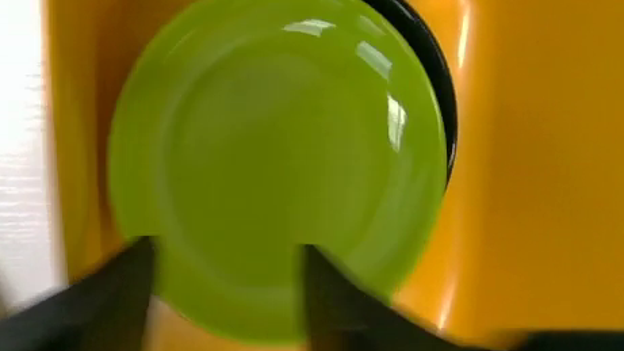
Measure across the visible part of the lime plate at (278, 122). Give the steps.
Real span ≈ 12.7 cm
Opposite edges: (189, 7), (334, 257)
Apparent span = √((334 − 189)² + (257 − 7)²) = 289 px
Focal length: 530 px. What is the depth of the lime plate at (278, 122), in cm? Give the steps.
Distance from the camera = focal length × real span / apparent span = 530 × 12.7 / 289 = 23.3 cm
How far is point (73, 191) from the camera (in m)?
0.12
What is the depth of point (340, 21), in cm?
21.4
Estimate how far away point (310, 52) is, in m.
0.22
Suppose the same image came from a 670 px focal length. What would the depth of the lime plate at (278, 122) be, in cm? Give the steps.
Distance from the camera = focal length × real span / apparent span = 670 × 12.7 / 289 = 29.4 cm
